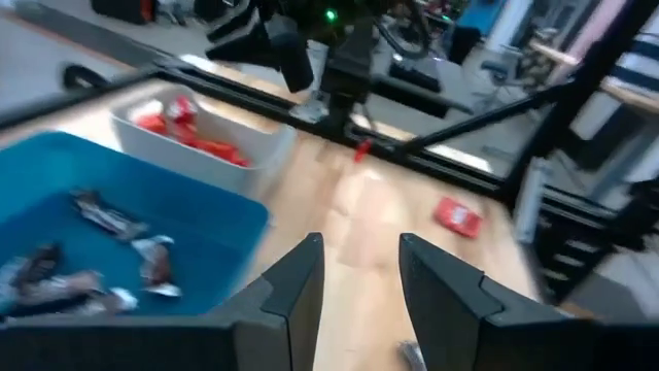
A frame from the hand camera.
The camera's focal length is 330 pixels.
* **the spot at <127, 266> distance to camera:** 31.6cm
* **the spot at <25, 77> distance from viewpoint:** 213.2cm
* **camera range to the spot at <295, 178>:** 51.3cm
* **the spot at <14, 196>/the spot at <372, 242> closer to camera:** The spot at <14, 196>
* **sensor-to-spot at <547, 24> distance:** 394.3cm
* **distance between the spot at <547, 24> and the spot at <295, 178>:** 473.8cm
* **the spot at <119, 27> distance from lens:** 334.4cm
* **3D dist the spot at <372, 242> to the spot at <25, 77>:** 275.7cm
